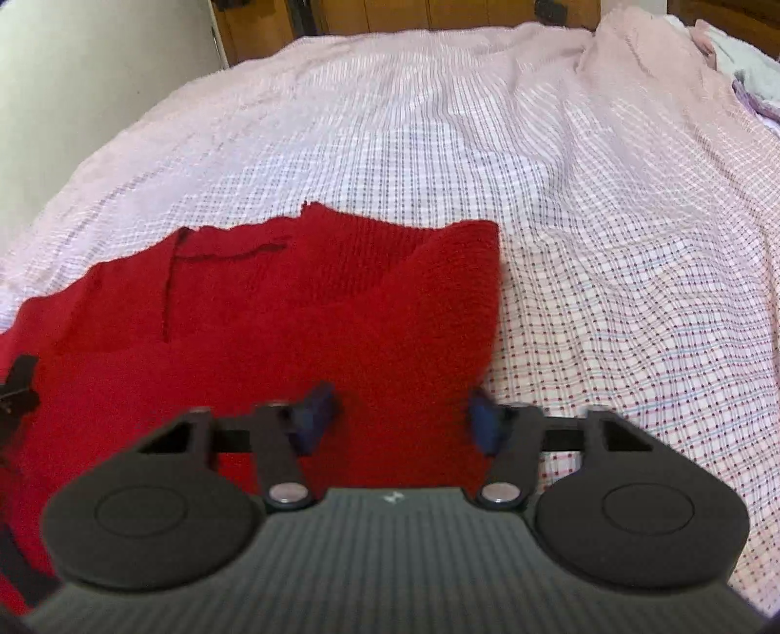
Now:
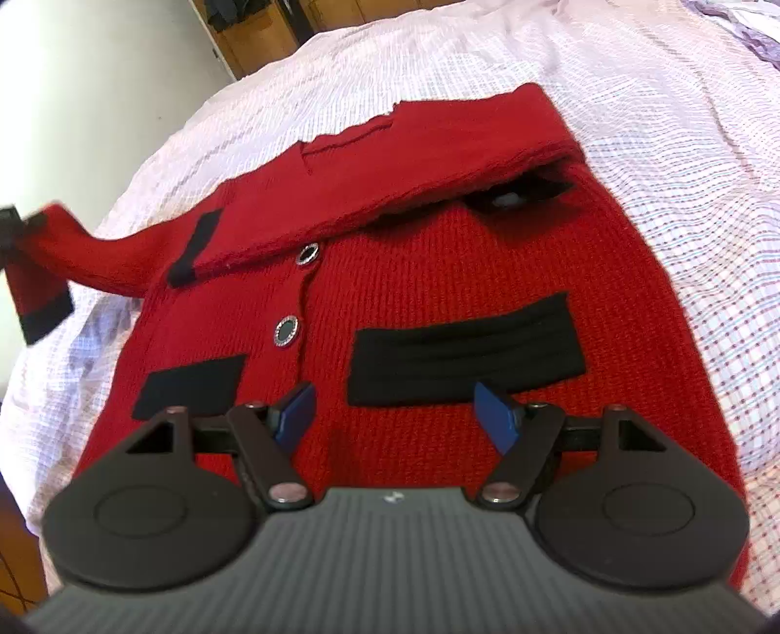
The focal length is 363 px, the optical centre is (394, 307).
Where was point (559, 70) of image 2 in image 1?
[572, 184]
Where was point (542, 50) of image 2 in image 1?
[553, 138]
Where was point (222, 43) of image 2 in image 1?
[222, 23]
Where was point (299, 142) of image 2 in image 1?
[181, 229]
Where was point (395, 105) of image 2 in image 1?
[305, 205]
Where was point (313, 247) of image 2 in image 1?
hidden
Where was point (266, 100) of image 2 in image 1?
[206, 120]
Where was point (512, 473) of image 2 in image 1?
on the gripper
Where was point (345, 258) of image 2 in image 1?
hidden
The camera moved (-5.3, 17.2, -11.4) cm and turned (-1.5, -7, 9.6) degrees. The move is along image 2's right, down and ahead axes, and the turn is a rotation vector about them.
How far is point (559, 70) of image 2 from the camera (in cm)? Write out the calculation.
In image 1: (572, 184)
Lens distortion: too large to triangulate
Estimated depth ≈ 36.7 cm
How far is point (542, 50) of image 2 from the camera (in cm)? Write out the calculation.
In image 1: (553, 138)
Lens distortion: too large to triangulate
Estimated depth ≈ 40.9 cm
